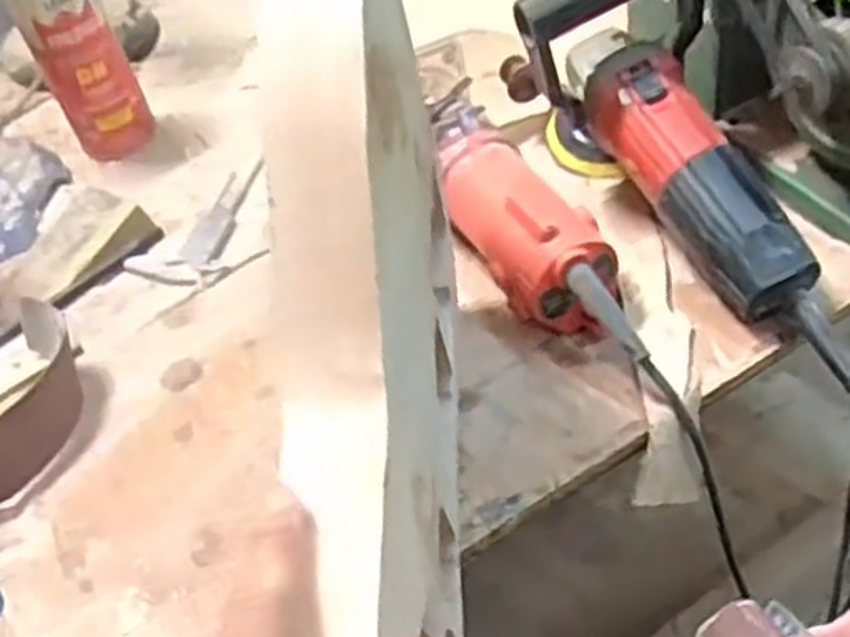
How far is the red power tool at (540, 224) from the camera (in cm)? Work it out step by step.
Edges: (451, 94), (641, 361)
Actual size across the line of sight ~ 21.3 cm
Size in pixels = sqrt((641 - 451)**2 + (361 - 94)**2) = 328 px
Focal length ~ 1000 px
Depth = focal length * actual size / size in pixels = 1000 * 21.3 / 328 = 64.9 cm
